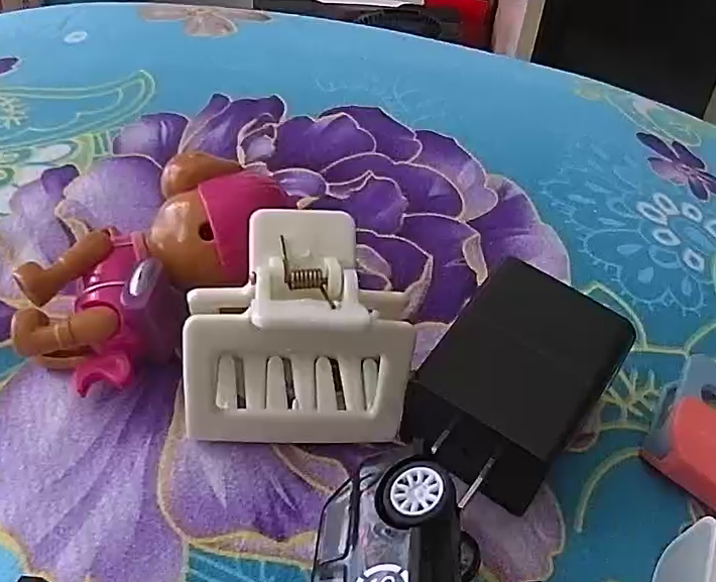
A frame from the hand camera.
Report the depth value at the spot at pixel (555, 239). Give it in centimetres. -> 21.3 centimetres.
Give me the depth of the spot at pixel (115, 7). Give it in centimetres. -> 33.9 centimetres.
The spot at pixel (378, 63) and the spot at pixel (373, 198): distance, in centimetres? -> 11.6 centimetres.
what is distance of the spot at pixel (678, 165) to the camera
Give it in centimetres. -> 26.3 centimetres.
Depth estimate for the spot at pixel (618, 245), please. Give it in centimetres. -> 21.6 centimetres.
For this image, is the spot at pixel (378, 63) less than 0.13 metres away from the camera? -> No.
